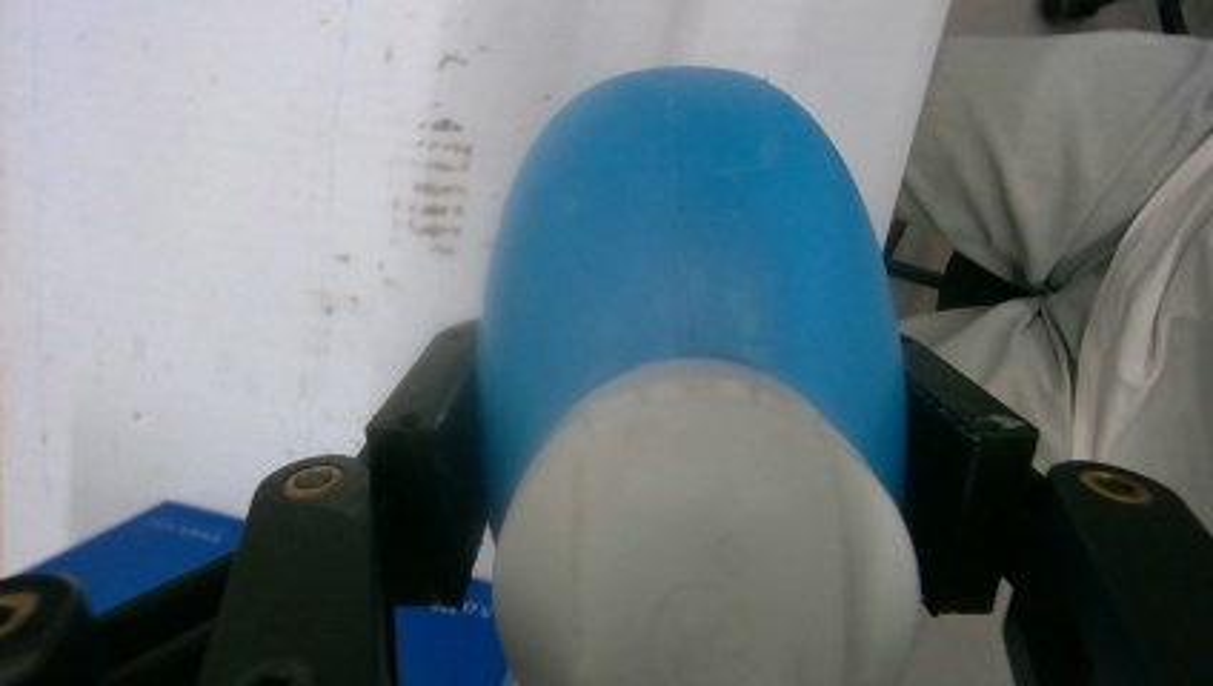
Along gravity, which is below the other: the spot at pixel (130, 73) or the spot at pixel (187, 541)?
Of the spot at pixel (130, 73) and the spot at pixel (187, 541), the spot at pixel (130, 73) is lower.
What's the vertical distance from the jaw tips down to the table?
The fingertips are 9.0 inches off the table.
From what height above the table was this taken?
The camera is 13.3 inches above the table.
